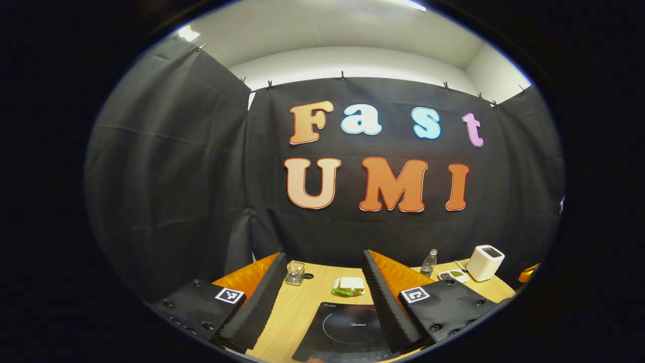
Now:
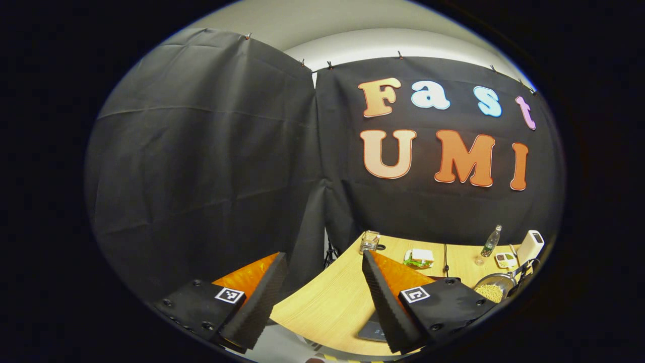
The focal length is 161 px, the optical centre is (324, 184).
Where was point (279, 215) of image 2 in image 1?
[201, 245]
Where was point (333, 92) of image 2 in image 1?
[265, 115]
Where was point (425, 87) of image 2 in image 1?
[358, 112]
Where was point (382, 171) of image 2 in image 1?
[305, 201]
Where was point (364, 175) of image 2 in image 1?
[288, 205]
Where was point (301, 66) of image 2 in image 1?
[240, 85]
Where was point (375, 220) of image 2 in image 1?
[302, 249]
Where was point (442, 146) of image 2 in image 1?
[368, 175]
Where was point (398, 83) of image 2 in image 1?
[331, 107]
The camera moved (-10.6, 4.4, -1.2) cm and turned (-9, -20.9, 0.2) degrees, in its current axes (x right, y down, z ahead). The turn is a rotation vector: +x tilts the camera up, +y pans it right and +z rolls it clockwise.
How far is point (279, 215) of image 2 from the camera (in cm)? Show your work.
In image 1: (201, 245)
Lens distortion: too large to triangulate
Depth ≈ 70.2 cm
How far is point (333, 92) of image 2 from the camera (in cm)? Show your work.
In image 1: (265, 115)
Lens distortion: too large to triangulate
Depth ≈ 85.5 cm
